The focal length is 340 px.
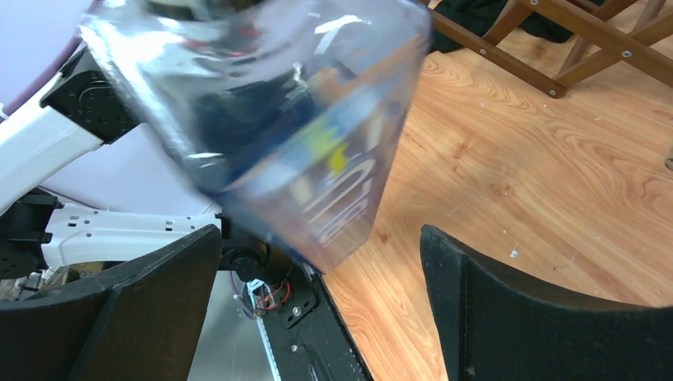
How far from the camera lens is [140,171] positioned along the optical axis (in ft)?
2.303

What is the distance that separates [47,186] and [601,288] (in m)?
0.870

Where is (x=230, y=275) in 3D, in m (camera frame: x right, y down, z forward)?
(-0.199, 0.169, 0.660)

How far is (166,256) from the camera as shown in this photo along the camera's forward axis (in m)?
0.103

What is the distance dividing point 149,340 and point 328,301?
0.434 meters

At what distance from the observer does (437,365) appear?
1.248 ft

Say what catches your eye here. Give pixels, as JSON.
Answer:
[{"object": "blurred bottle", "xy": [262, 119]}]

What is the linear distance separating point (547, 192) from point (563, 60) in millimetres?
202

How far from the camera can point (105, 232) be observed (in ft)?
1.344

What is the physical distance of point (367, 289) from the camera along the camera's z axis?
47.6 cm

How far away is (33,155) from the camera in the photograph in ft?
0.996

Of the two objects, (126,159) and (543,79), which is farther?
(126,159)

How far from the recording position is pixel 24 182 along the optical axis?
0.323 m

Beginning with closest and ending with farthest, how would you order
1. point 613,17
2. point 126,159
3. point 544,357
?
point 544,357
point 613,17
point 126,159

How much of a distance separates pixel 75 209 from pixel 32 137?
0.158 metres

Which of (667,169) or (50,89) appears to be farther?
(667,169)

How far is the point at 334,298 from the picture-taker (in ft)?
1.641

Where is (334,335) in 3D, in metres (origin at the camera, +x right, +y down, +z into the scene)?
(0.002, 0.203, 0.470)
